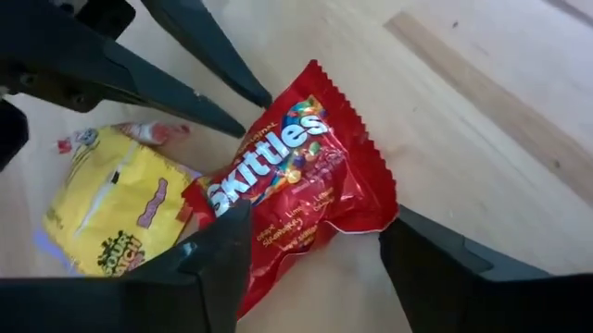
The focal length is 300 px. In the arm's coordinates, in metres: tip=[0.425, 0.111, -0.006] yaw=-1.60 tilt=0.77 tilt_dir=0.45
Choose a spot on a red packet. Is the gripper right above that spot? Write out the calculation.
Red packet: at (296, 180)
Spot straight below the gripper: (322, 216)
Error right in the image ~ -0.005 m
Error up in the image ~ 0.011 m
Image right, in the arm's axes = (cos(yaw), sin(yaw)) = (cos(-1.60), sin(-1.60)) = (-0.029, -1.000)
Image up, in the arm's axes = (-sin(yaw), cos(yaw)) = (1.000, -0.029)
Move = error right * image right + error up * image up = -0.005 * (-0.029, -1.000) + 0.011 * (1.000, -0.029) = (0.011, 0.005) m
Goal = tip + move = (0.425, 0.111) + (0.011, 0.005) = (0.436, 0.116) m
Distance to move = sqrt(0.011**2 + 0.005**2) = 0.012 m
Lined up (within 0.02 m)? 0.012 < 0.02, so yes
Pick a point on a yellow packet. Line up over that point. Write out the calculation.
Yellow packet: at (117, 218)
Spot straight below the gripper: (322, 216)
Error right in the image ~ -0.090 m
Error up in the image ~ 0.002 m
Image right, in the arm's axes = (cos(yaw), sin(yaw)) = (cos(-1.60), sin(-1.60)) = (-0.029, -1.000)
Image up, in the arm's axes = (-sin(yaw), cos(yaw)) = (1.000, -0.029)
Move = error right * image right + error up * image up = -0.090 * (-0.029, -1.000) + 0.002 * (1.000, -0.029) = (0.005, 0.090) m
Goal = tip + move = (0.425, 0.111) + (0.005, 0.090) = (0.430, 0.201) m
Distance to move = sqrt(0.005**2 + 0.090**2) = 0.090 m
Already lined up (within 0.02 m)? 0.090 >= 0.02, so no
